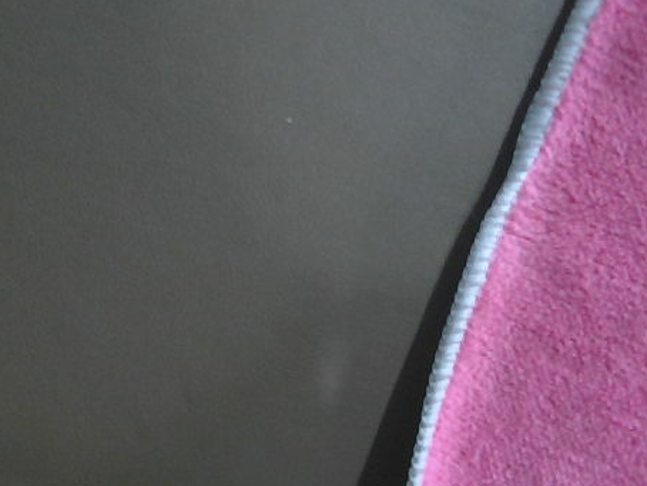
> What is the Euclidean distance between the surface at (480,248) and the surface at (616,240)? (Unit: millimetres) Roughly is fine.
36
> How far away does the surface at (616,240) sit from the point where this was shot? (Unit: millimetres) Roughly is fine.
168
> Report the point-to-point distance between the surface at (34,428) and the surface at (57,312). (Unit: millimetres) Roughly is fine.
29
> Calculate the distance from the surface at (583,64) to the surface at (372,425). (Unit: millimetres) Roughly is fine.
105
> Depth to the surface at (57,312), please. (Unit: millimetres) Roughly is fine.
159
